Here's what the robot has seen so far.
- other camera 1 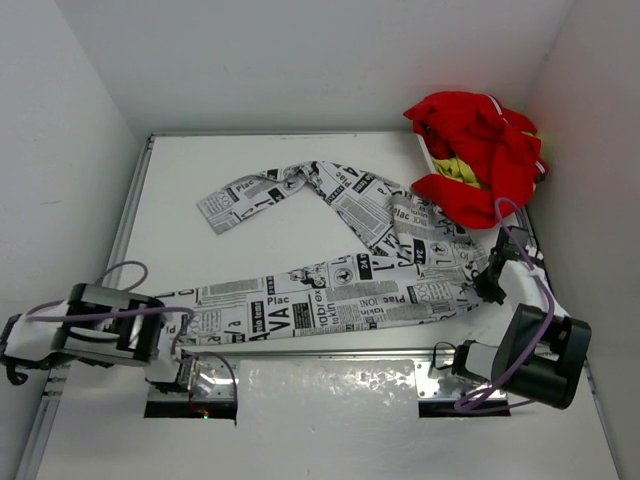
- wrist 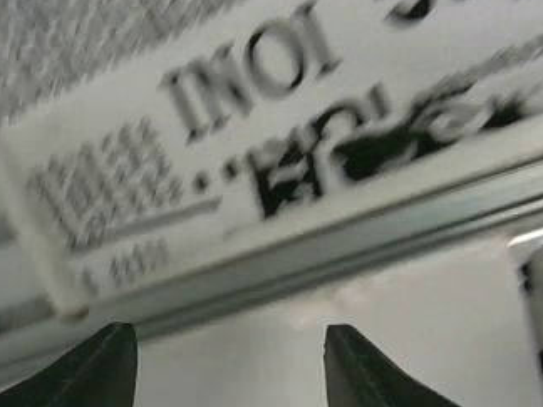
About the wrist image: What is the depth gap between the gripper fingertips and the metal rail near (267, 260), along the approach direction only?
~4.0cm.

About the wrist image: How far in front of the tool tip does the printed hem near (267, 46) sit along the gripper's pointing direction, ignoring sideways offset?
~7.1cm.

